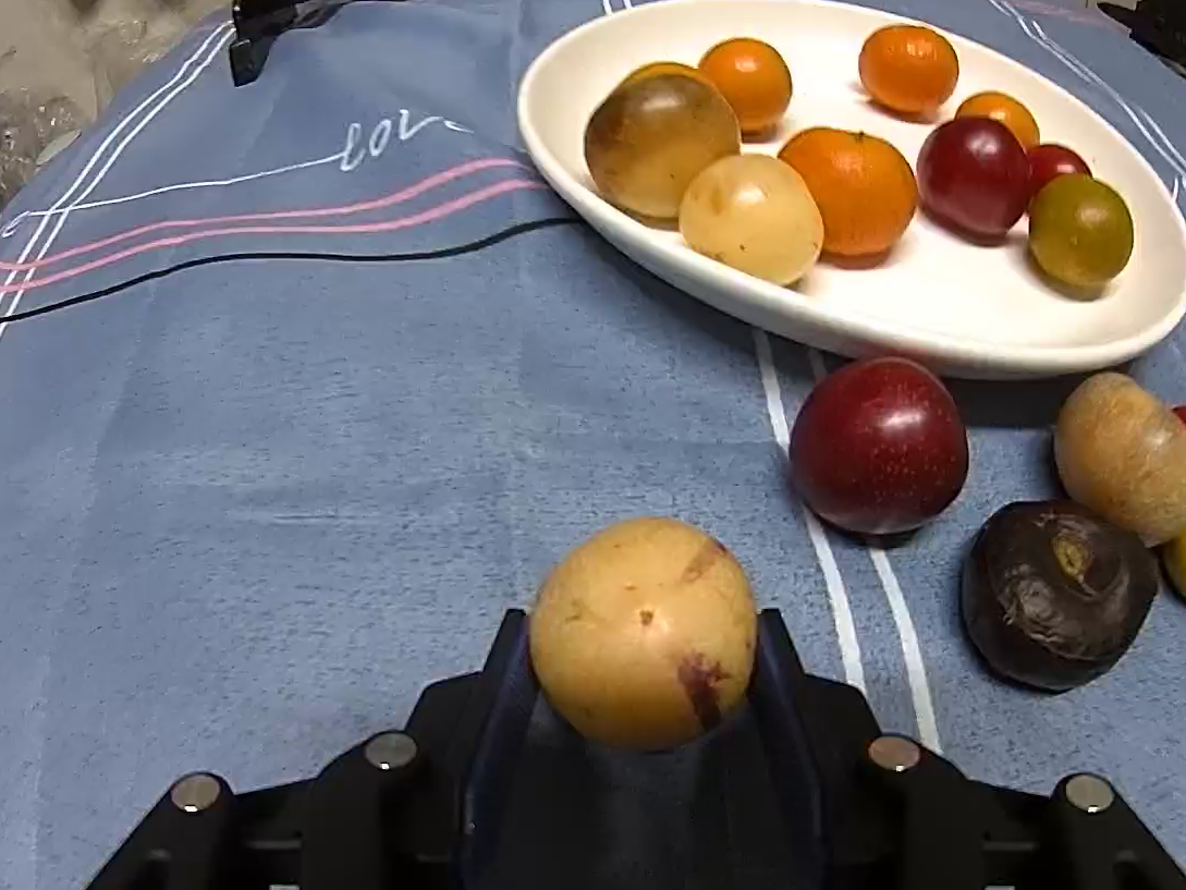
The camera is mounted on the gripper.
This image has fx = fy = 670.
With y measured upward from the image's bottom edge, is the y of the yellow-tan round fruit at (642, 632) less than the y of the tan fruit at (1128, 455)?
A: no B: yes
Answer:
B
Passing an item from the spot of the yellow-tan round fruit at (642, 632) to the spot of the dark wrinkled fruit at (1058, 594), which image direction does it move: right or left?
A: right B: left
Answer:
A
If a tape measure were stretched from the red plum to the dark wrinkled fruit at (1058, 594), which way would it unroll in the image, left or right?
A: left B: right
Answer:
B
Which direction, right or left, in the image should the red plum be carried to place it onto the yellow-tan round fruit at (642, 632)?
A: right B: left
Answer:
B
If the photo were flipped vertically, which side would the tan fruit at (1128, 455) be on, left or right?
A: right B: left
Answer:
A
